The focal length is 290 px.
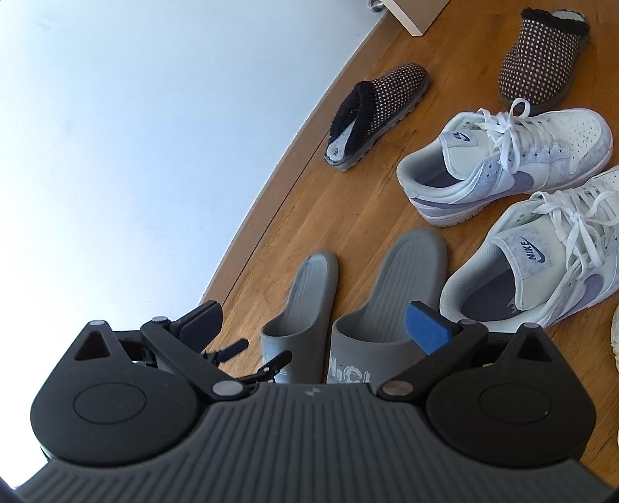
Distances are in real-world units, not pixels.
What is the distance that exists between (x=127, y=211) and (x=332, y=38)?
523mm

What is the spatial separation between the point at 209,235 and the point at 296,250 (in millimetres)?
196

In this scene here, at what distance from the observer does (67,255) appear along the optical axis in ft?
1.409

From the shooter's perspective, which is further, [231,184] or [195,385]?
[231,184]

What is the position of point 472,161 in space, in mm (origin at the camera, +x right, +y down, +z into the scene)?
(148, -84, 235)

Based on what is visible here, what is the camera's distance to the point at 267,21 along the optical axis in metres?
0.403

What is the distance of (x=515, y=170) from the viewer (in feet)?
0.703

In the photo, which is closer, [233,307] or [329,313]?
[329,313]

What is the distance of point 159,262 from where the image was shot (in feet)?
1.787

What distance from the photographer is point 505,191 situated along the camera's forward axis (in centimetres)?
24.1

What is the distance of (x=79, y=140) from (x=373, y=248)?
531 millimetres

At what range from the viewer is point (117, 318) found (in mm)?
545

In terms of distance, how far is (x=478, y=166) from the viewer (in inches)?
8.89

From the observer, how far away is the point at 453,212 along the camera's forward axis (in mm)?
284

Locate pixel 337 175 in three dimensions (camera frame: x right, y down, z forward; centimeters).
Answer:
(4.0, -13.2, 49.8)

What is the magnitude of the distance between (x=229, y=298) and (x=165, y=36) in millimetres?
567

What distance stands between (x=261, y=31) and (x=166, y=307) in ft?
2.012

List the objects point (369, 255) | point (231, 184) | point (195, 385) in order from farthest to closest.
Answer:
1. point (231, 184)
2. point (369, 255)
3. point (195, 385)

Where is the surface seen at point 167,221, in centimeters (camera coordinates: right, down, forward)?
(-28.8, -5.6, 51.5)

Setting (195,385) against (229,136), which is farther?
(229,136)

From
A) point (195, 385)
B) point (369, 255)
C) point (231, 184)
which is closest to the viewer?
point (195, 385)

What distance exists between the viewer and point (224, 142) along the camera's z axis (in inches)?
19.43

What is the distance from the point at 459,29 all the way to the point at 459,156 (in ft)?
1.236
